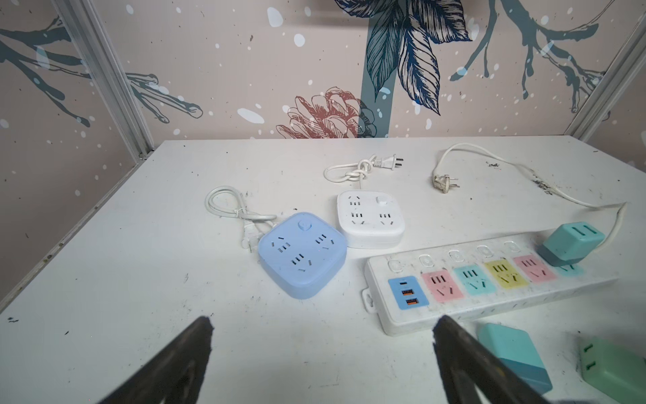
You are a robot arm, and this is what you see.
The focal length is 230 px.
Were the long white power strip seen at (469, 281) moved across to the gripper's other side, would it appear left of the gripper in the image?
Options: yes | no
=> yes
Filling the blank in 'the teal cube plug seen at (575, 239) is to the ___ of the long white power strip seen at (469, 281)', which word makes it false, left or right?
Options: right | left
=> left
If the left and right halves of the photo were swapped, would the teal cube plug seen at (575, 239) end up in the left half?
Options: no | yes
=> yes
